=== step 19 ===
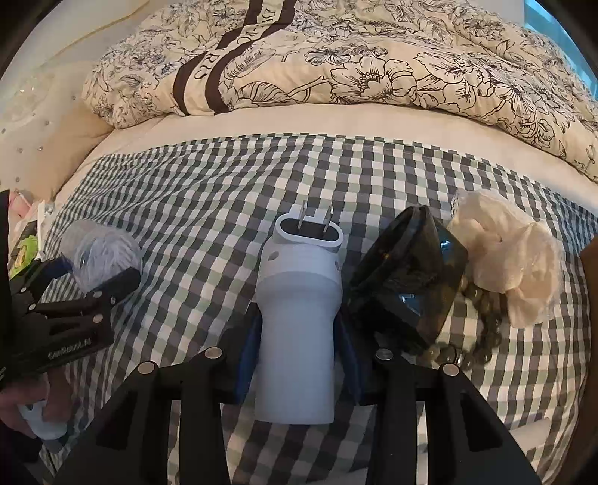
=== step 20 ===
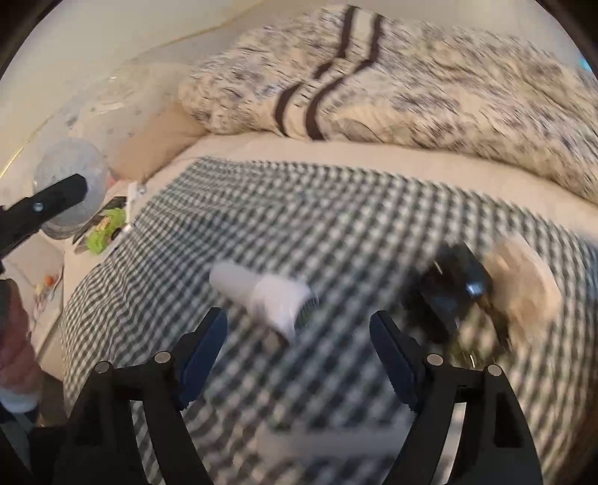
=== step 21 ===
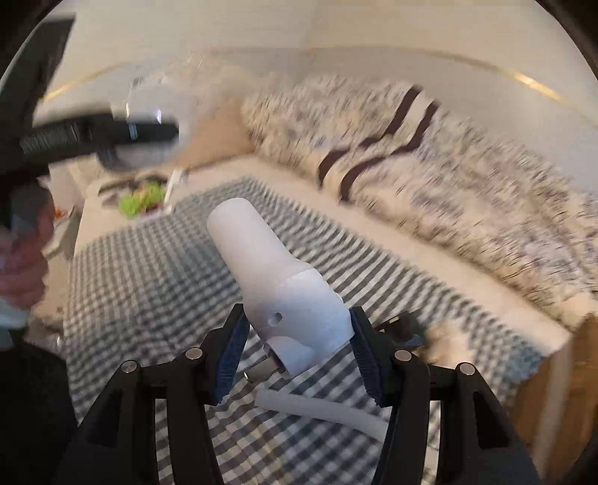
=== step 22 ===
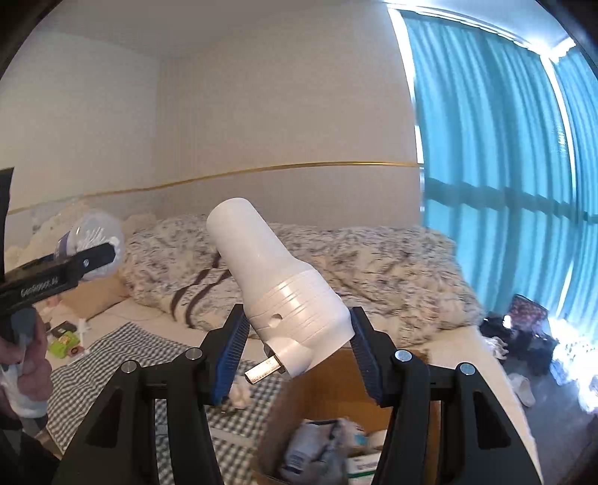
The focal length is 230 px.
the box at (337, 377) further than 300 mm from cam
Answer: yep
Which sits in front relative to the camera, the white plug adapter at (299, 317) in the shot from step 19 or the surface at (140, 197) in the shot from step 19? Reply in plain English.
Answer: The white plug adapter at (299, 317) in the shot from step 19, I think.
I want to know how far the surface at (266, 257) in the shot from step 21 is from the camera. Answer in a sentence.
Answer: That's 111 mm.
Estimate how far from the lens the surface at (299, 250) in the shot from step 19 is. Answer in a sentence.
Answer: Its depth is about 102 mm.
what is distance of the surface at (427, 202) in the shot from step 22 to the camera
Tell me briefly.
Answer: About 1232 mm.
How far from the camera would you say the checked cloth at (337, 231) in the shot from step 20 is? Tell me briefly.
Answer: Maybe 231 mm.
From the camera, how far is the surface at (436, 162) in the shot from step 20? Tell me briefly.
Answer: Around 265 mm.
